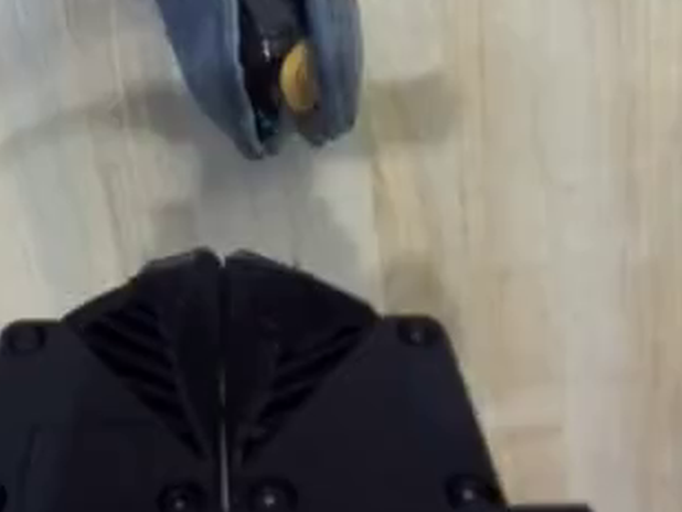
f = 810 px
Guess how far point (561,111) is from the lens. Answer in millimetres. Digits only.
433
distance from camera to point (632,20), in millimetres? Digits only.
428
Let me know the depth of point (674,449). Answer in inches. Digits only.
19.7
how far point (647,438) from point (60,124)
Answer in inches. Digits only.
14.5
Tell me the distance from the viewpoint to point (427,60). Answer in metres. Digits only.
0.413
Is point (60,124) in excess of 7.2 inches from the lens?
Yes
